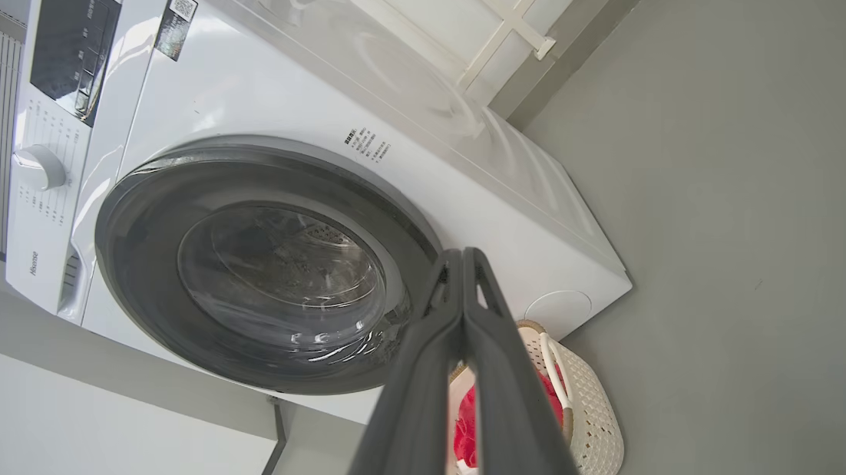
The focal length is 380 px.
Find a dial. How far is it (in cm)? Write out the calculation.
Pixel: (36, 168)
Edges: (33, 145), (46, 191)
Span in pixels = √((46 − 33)² + (191 − 145)²) = 48 px
Real span ≈ 5.7 cm
Depth = focal length × real span ÷ span in pixels = 380 × 5.7 ÷ 48 = 45.1 cm
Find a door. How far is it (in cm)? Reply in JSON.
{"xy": [266, 276], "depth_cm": 61.8}
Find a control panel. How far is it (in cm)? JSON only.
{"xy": [74, 37], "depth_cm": 37.6}
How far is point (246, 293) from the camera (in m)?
0.635
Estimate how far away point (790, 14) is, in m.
0.608
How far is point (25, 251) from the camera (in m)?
0.521
